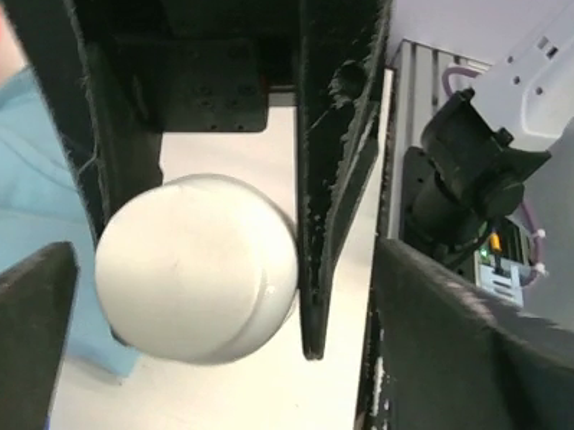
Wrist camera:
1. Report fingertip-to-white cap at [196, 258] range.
Around 2.7 cm.
